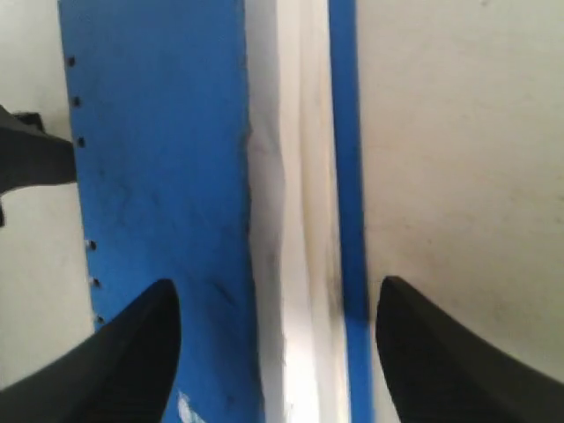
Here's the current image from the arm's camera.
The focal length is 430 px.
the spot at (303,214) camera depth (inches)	5.6
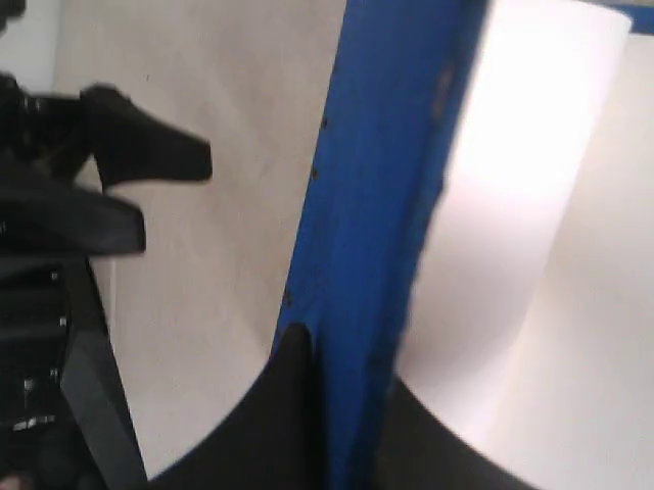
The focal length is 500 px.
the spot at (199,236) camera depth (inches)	13.3
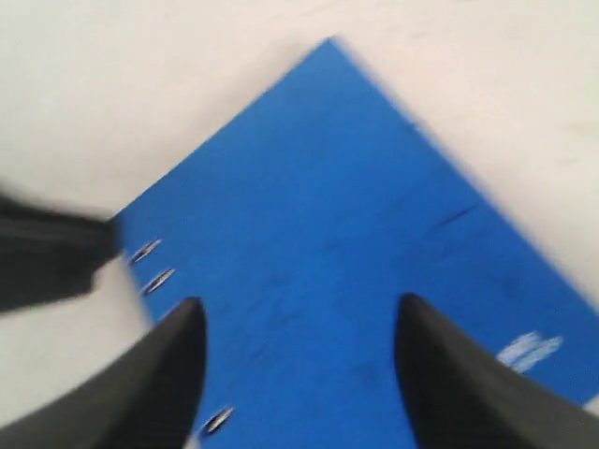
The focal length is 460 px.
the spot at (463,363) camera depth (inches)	3.3
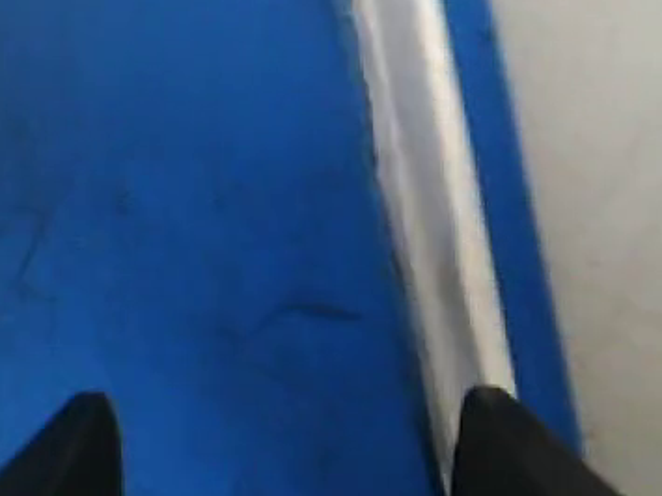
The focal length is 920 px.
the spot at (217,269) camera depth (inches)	5.6
